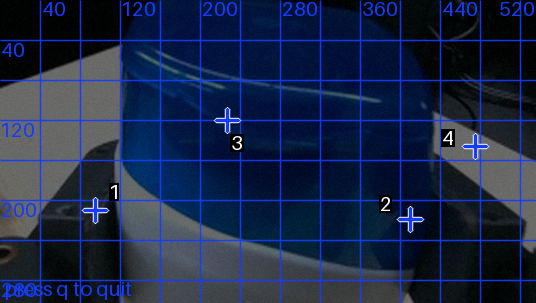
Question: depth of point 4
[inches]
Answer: Around 17.2 in.

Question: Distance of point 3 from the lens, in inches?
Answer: Looks like 2.4 in.

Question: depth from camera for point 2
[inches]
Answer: Estimated at 2.9 in.

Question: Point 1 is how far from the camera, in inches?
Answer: Point 1 sits about 2.8 in away.

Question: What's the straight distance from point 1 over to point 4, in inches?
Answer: It comes to 16.8 in.

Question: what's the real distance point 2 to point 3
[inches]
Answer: 1.4 in

